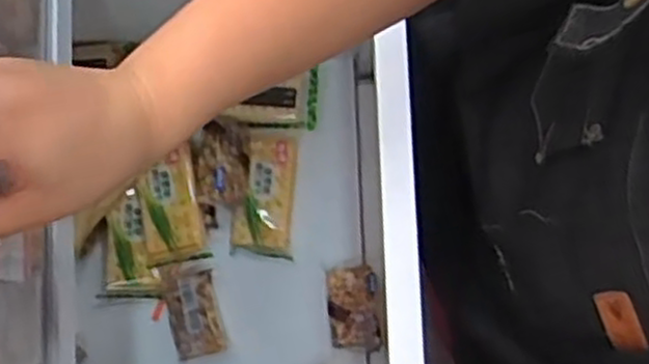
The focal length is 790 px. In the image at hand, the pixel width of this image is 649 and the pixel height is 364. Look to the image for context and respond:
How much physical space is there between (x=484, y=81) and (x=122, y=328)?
43.3 cm

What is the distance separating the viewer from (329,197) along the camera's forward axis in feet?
3.23

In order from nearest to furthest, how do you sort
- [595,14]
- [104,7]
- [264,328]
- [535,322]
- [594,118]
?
[595,14], [594,118], [535,322], [104,7], [264,328]

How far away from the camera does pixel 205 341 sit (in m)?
0.73

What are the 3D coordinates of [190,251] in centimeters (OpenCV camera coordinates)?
(-12.4, 6.4, 73.2)

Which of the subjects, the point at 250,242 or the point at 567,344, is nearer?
the point at 567,344

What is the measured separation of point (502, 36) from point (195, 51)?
0.22 metres

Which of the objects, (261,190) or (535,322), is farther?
(261,190)

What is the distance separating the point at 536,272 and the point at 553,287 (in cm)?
1.7

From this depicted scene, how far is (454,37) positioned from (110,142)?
25.8cm

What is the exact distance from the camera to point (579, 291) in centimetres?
43.8

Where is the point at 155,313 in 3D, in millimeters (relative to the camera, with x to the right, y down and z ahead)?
(-162, 126, 758)

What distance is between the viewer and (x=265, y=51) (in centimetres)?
37.0

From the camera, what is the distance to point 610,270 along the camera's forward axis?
41.4 cm

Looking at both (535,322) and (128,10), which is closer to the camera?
(535,322)

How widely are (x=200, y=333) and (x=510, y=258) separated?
336 mm

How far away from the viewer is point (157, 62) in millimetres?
362

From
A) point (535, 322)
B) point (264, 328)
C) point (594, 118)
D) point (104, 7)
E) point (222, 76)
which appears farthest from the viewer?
point (264, 328)

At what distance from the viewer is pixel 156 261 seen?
73.6 centimetres

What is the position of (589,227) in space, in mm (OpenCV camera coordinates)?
(142, 25, 426)

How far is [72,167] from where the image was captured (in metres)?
0.33

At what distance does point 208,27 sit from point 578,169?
210 mm

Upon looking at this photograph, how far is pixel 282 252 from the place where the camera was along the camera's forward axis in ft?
2.52
